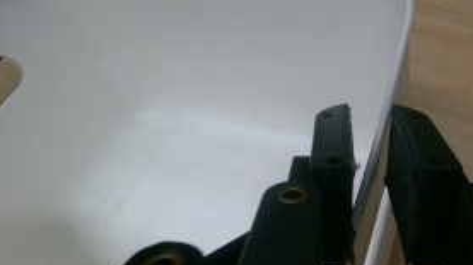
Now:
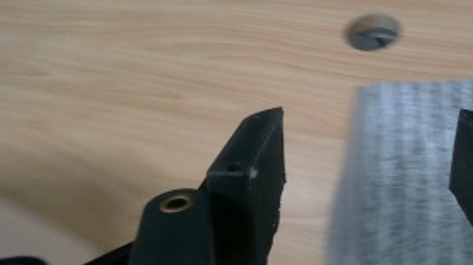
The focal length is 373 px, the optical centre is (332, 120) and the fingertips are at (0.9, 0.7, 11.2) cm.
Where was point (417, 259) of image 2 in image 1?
out of view
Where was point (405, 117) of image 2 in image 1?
out of view
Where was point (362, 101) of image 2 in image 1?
out of view
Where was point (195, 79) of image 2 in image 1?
[422, 2]
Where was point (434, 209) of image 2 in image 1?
out of view
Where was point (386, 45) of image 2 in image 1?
out of view
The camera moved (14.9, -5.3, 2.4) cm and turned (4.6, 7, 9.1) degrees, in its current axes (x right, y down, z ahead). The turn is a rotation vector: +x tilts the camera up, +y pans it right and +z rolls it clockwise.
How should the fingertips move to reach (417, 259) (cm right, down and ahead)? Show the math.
Same point in image 1: out of view, so can't triangulate
Estimated depth ≈ 18.9 cm
Right of the camera = (x − centre x) × depth ÷ focal length = (417 − 332) × 18.9 ÷ 373 = 4.3 cm
Down from the camera = (y − centre y) × depth ÷ focal length = (259 − 120) × 18.9 ÷ 373 = 7.0 cm
Offset = (right, down, depth) − fingertips = (4.3, 7.0, 18.9) − (0.9, 0.7, 11.2) = (3.4, 6.3, 7.7) cm
If I closed now, would that point be between the fingertips? no
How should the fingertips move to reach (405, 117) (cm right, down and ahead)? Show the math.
Same point in image 1: out of view, so can't triangulate
Estimated depth ≈ 23.7 cm
Right of the camera = (x − centre x) × depth ÷ focal length = (405 − 332) × 23.7 ÷ 373 = 4.6 cm
Down from the camera = (y − centre y) × depth ÷ focal length = (117 − 120) × 23.7 ÷ 373 = -0.2 cm
Offset = (right, down, depth) − fingertips = (4.6, -0.2, 23.7) − (0.9, 0.7, 11.2) = (3.7, -0.9, 12.5) cm
If I closed now, would that point be between the fingertips? no
